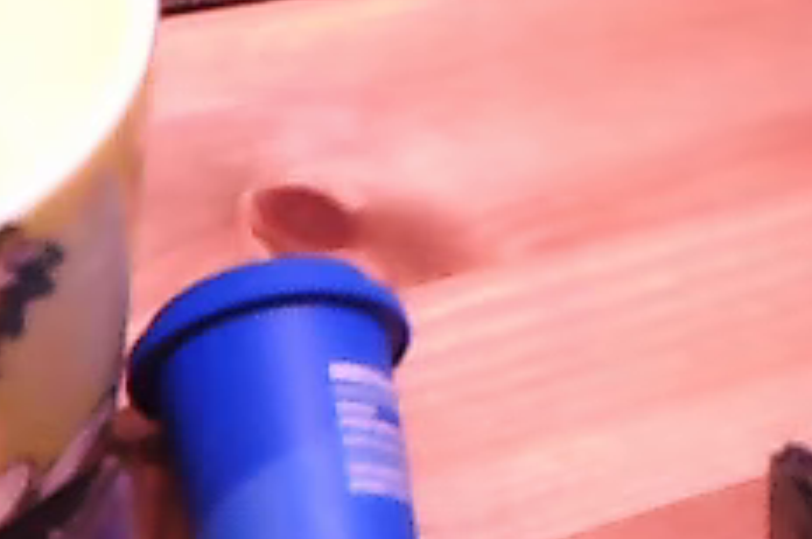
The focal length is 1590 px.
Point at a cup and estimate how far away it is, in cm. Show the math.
Location: (267, 365)
Edge pixels: (181, 470), (404, 457)
Size in pixels = sqrt((404 - 181)^2 + (470 - 457)^2) = 223 px
Real size ≈ 2.7 cm
Distance = focal length * real size / size in pixels = 1590 * 2.7 / 223 = 19.3 cm
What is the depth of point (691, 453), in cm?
22.3
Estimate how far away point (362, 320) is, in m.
0.196
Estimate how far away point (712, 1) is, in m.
0.301
